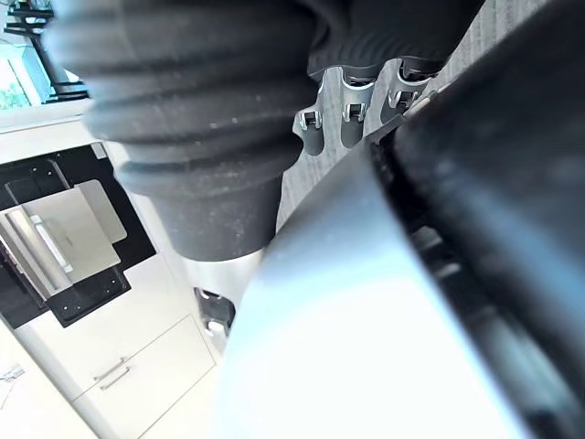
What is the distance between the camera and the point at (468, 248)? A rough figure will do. 8 cm
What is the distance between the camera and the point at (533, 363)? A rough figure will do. 6 cm
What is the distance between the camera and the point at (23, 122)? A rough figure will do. 102 cm
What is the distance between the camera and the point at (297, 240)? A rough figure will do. 7 cm
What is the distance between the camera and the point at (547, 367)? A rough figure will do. 6 cm
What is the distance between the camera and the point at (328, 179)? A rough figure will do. 9 cm
